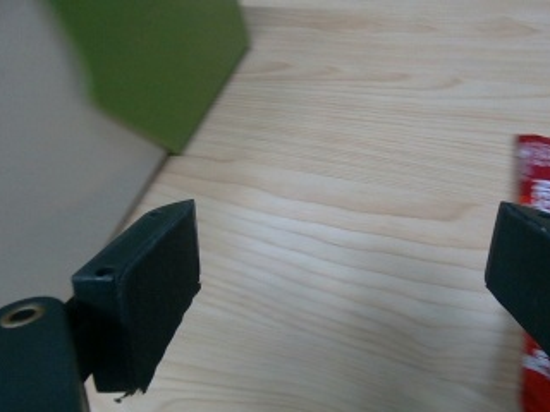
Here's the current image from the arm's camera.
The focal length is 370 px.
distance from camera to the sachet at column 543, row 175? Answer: The distance from the camera to the sachet at column 543, row 175 is 16.4 cm.
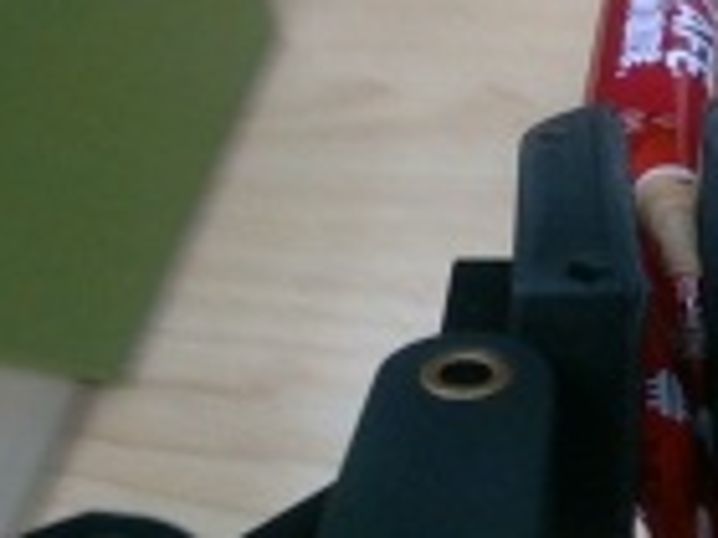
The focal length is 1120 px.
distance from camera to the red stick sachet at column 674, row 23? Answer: The distance from the camera to the red stick sachet at column 674, row 23 is 12.5 cm.
